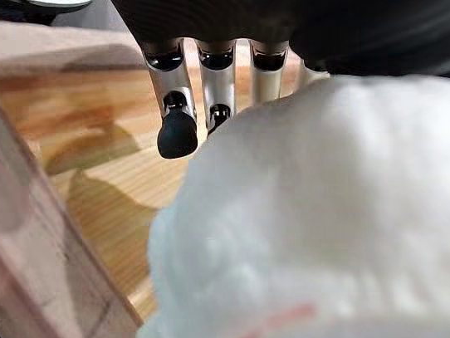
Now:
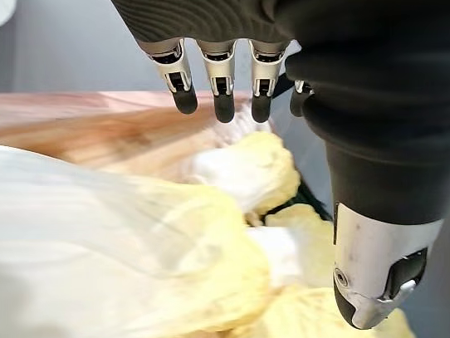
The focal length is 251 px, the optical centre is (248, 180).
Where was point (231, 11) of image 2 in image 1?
on the gripper
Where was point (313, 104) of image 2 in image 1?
on the gripper
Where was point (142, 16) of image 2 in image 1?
on the gripper
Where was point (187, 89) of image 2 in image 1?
on the gripper
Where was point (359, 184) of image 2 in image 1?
on the gripper
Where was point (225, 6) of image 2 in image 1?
on the gripper
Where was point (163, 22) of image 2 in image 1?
on the gripper
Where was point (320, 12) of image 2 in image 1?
on the gripper
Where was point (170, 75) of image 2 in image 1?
on the gripper
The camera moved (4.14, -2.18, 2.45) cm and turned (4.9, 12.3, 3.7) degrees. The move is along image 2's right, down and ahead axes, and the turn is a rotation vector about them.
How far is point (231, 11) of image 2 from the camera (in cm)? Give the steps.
In image 1: it moves with the camera, so can't triangulate
Depth by eye ≈ 7.1 cm
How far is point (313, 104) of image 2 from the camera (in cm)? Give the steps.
In image 1: it moves with the camera, so can't triangulate
Depth by eye ≈ 6.3 cm
